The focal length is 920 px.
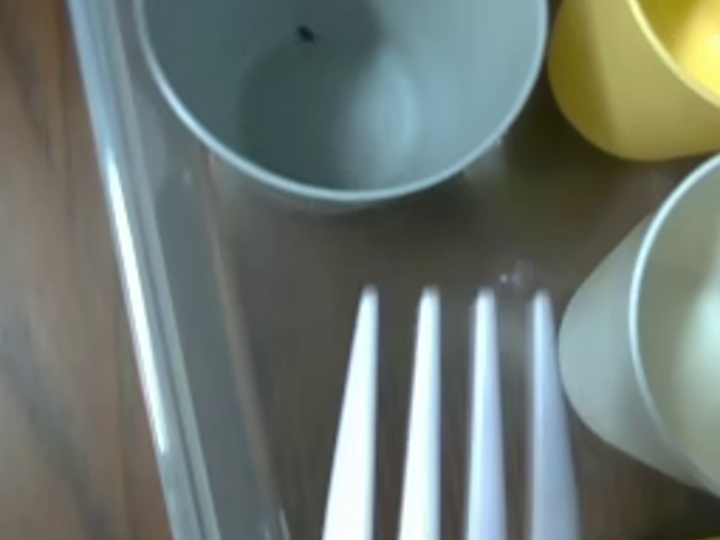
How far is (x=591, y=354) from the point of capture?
20.5cm

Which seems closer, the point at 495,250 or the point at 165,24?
the point at 165,24

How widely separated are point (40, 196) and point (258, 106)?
0.063 m

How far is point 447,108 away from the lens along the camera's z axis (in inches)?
8.94

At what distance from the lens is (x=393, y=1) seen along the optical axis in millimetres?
236

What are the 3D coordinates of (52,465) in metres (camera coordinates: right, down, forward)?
(-0.081, 0.052, 0.248)

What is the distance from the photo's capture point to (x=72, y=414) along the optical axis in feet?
0.818

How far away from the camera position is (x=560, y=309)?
0.259 m

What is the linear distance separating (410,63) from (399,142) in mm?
21

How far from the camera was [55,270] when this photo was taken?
25.3cm

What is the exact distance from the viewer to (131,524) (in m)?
0.247

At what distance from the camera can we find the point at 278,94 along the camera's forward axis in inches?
10.18

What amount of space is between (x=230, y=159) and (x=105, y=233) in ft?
0.329

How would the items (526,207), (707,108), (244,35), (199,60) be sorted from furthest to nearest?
(526,207) → (244,35) → (199,60) → (707,108)

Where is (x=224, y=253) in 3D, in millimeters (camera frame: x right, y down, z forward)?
(-36, -4, 256)

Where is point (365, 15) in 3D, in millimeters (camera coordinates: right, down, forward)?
(2, -67, 248)

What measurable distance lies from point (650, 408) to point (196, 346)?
13.2 centimetres

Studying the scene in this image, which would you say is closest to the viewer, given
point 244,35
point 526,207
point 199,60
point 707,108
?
point 707,108

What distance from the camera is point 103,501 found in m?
0.248

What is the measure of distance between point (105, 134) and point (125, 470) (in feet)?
0.390

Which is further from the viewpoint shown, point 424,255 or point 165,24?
point 424,255

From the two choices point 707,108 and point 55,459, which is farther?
point 55,459
